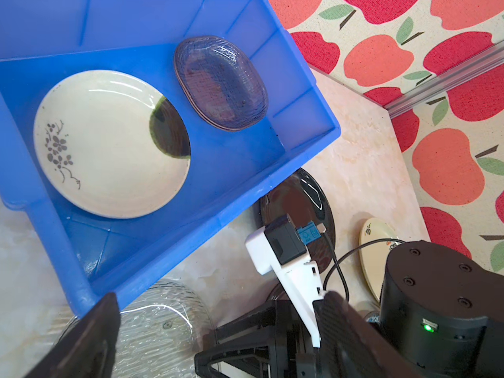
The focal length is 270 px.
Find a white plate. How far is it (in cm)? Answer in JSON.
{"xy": [102, 119], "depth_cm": 28.2}
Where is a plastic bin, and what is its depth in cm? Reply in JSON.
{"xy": [38, 22], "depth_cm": 24.4}
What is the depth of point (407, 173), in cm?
68.6
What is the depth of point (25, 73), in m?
0.265
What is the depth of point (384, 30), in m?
0.591
